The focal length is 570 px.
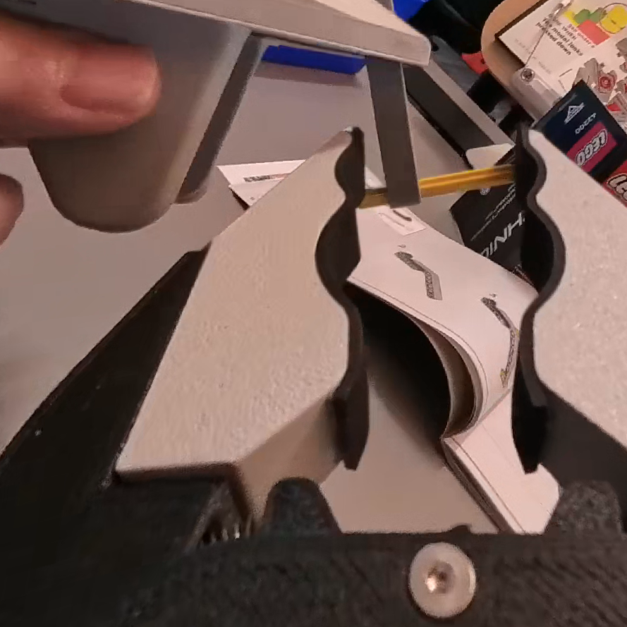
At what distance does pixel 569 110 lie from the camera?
0.336 meters

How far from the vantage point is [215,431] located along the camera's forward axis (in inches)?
2.92

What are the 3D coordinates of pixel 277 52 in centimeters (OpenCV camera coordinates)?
(-2.6, -19.8, 41.1)

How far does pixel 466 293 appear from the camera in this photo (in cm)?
29.3

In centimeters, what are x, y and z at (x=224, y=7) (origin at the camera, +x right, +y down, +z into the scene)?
(-1.5, -5.4, 9.7)

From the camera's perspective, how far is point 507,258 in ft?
1.146

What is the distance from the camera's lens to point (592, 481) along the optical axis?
2.71 inches

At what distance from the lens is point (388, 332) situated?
11.68 inches

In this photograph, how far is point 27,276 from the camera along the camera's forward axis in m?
0.220

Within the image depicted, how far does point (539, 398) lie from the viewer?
0.070 meters

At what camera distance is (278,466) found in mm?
74
